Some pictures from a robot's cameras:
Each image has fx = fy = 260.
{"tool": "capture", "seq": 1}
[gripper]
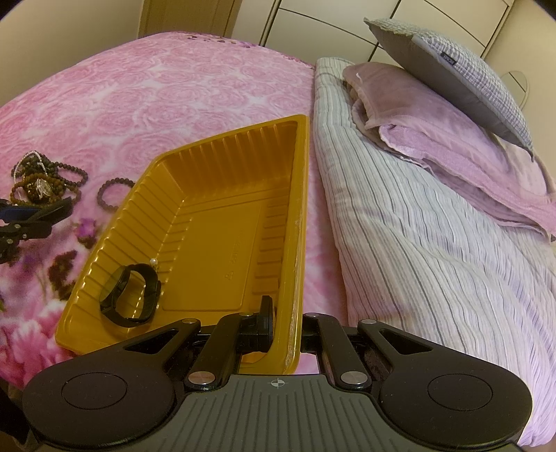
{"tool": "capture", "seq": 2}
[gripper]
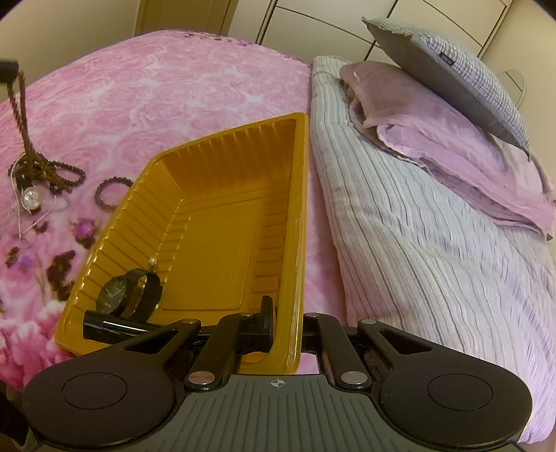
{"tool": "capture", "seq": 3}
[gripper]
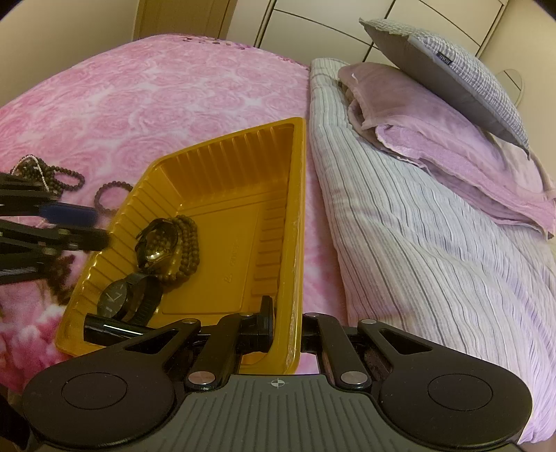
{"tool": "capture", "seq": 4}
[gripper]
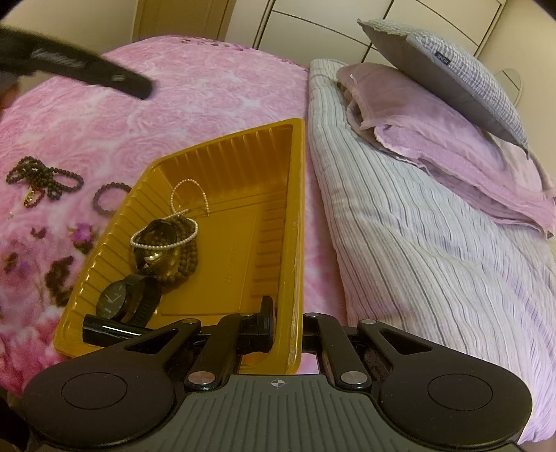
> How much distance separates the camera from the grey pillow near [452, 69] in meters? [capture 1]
roughly 0.291 metres
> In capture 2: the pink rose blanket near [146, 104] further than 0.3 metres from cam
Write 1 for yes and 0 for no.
1
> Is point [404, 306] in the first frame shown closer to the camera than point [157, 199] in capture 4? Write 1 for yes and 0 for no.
1
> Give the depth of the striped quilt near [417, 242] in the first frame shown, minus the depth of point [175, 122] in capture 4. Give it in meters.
-0.199 metres
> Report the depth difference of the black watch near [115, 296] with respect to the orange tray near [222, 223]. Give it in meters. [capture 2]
roughly -0.082 metres
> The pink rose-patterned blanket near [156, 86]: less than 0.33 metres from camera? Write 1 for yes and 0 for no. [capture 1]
0
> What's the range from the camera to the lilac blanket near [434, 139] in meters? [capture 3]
roughly 0.365 metres
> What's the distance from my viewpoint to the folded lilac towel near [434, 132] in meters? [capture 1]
roughly 0.354 metres
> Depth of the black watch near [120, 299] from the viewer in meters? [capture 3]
roughly 0.186 metres
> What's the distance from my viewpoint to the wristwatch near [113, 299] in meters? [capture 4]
roughly 0.185 metres
